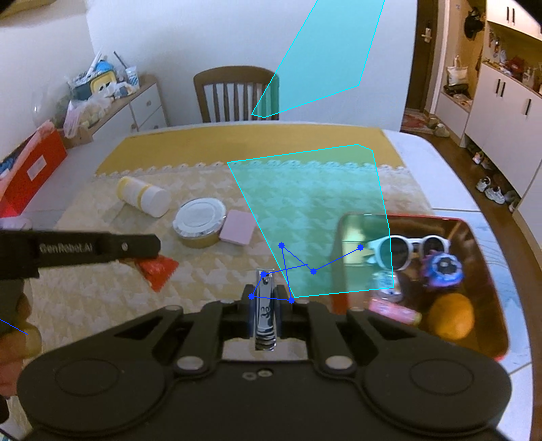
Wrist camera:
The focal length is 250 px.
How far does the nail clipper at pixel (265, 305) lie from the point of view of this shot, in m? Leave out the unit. 0.118
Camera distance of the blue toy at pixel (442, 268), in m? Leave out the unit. 0.217
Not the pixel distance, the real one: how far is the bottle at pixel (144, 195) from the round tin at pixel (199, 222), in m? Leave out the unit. 0.106
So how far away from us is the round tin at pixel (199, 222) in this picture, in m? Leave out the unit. 0.323
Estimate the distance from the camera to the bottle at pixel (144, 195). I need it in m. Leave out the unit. 0.344
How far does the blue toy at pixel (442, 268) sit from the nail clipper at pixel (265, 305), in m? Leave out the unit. 0.211
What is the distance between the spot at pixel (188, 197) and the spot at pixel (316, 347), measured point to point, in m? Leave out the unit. 0.371
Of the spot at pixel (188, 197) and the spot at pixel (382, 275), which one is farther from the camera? spot at pixel (188, 197)
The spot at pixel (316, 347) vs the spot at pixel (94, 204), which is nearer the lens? spot at pixel (316, 347)
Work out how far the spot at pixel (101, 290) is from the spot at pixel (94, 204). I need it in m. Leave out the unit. 0.212
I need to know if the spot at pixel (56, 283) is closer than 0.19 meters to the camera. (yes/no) No.
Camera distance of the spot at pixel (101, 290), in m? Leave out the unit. 0.282
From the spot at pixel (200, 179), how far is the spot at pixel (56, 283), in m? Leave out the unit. 0.307
